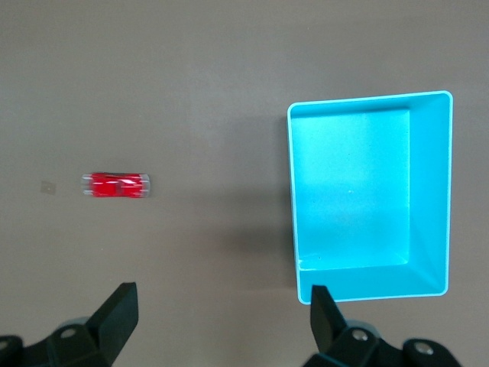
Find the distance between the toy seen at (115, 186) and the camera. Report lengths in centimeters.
Somewhere near 55 centimeters.
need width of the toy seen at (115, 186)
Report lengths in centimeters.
About 4 centimeters.
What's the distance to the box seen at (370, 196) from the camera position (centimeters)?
I'd estimate 55 centimeters.
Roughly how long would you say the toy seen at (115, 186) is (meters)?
Around 0.13 meters, longest side.
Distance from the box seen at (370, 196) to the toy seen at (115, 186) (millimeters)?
They're about 477 millimeters apart.
